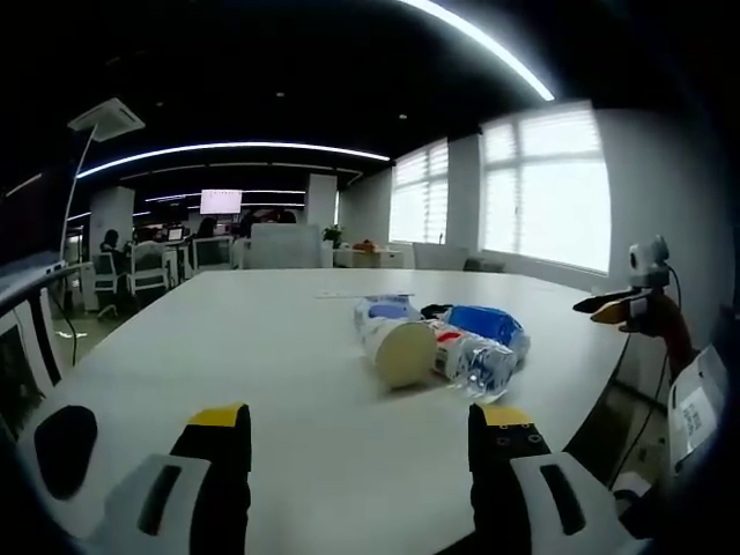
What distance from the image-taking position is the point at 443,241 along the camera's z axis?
3418mm

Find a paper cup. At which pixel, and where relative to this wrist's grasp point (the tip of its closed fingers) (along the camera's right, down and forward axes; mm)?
(397, 347), offset (34, 6, 125)

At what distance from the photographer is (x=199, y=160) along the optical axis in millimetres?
3724

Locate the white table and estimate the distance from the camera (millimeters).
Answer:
(231, 335), 359 millimeters

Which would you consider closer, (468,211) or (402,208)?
(468,211)

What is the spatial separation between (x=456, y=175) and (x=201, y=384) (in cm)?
363.8

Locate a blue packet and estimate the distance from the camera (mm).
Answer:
[483, 324], 348 mm

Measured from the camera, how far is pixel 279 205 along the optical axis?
5653 millimetres

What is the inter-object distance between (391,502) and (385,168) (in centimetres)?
554.1

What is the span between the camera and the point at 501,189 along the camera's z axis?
240.8 centimetres

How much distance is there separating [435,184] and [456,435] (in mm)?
3946

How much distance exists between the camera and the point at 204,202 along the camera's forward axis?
2.718m

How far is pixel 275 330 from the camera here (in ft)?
1.326

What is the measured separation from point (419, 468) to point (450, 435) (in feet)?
0.163

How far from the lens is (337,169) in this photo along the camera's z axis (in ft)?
17.835

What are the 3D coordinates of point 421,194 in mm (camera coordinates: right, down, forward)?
(926, -1662, 3845)

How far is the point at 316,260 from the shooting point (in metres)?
1.516

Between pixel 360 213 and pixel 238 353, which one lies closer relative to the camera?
pixel 238 353

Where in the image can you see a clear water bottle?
(472,357)

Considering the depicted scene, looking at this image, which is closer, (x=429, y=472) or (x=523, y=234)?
(x=429, y=472)

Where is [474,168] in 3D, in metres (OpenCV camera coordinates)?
(1.424, -1.647, 2.705)
